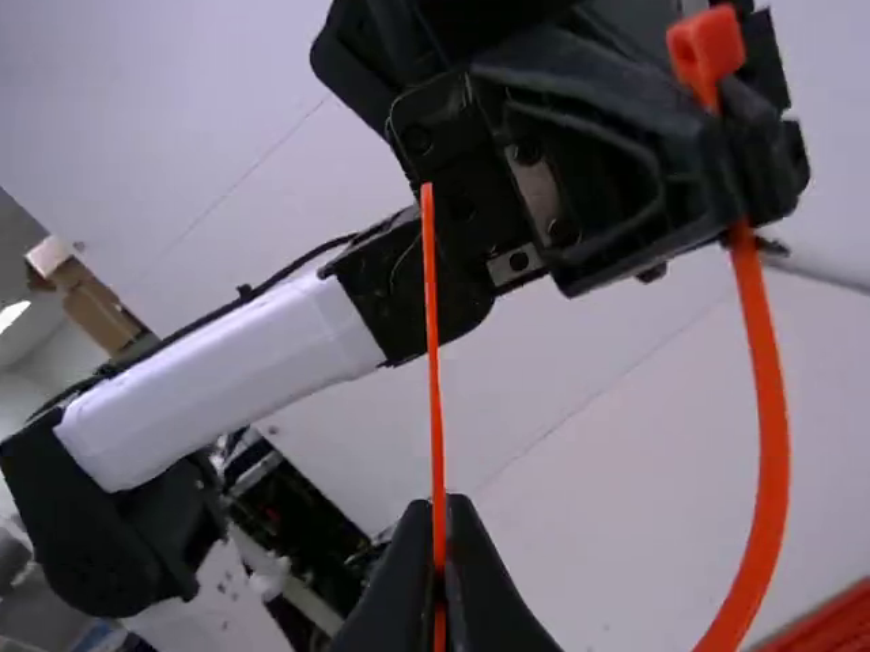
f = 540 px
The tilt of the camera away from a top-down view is 76 degrees.
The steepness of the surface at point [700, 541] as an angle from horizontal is 0 degrees.
